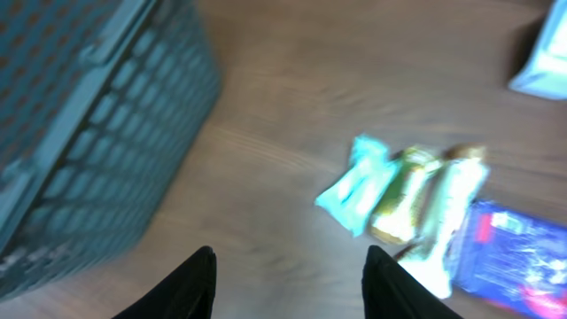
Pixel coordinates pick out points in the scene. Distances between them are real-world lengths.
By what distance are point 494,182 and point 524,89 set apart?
15.6 cm

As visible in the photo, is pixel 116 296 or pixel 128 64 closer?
pixel 128 64

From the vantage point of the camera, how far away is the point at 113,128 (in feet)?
0.889

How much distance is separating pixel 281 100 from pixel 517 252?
0.391 m

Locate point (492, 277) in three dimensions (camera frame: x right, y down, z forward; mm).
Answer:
(257, 145, 352)

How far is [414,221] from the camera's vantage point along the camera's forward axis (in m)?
0.430

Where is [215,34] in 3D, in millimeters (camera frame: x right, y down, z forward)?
(-128, -234, 531)

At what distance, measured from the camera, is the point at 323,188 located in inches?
17.86

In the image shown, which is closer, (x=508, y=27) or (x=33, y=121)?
(x=33, y=121)

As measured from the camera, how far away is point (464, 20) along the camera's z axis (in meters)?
0.491

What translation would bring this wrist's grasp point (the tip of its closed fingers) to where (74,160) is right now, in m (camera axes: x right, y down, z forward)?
(-0.176, -0.033, 0.146)

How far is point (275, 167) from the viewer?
1.536ft

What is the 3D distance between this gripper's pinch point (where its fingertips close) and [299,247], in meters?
0.358

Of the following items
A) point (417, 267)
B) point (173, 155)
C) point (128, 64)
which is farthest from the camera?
point (173, 155)

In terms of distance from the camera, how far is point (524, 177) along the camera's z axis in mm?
428

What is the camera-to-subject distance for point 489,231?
0.362 metres

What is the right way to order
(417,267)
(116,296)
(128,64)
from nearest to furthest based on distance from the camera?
(128,64), (417,267), (116,296)

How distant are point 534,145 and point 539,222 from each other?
0.140m

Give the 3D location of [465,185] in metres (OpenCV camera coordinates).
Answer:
(0.244, 0.034, 0.384)

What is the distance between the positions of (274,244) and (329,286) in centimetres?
10.2

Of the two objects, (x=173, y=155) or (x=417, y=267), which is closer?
(x=417, y=267)

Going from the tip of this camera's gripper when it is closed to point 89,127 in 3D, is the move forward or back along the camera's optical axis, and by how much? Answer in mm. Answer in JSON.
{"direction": "forward", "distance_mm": 144}

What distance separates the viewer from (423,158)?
396 millimetres

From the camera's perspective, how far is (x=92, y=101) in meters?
0.225

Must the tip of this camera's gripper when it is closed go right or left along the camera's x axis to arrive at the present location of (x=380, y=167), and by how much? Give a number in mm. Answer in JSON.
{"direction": "right", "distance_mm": 141}

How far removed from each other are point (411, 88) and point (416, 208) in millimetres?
197

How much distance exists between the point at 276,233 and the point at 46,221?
0.938ft
